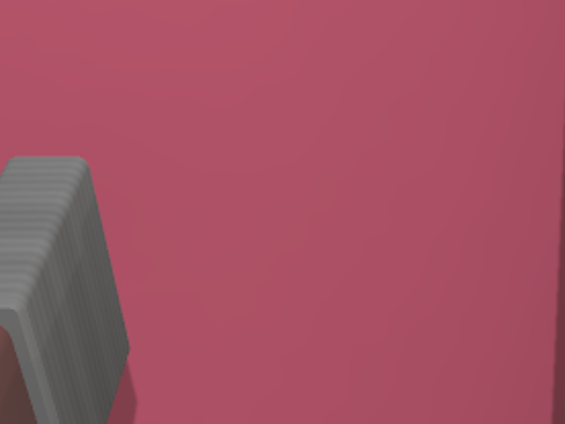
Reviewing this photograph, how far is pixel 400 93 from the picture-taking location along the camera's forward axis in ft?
0.384

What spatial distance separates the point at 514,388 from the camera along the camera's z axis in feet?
0.438

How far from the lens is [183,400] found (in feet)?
0.431

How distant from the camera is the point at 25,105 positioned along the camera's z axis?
11.6 centimetres

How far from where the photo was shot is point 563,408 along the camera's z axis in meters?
0.135

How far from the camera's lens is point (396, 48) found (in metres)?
0.115
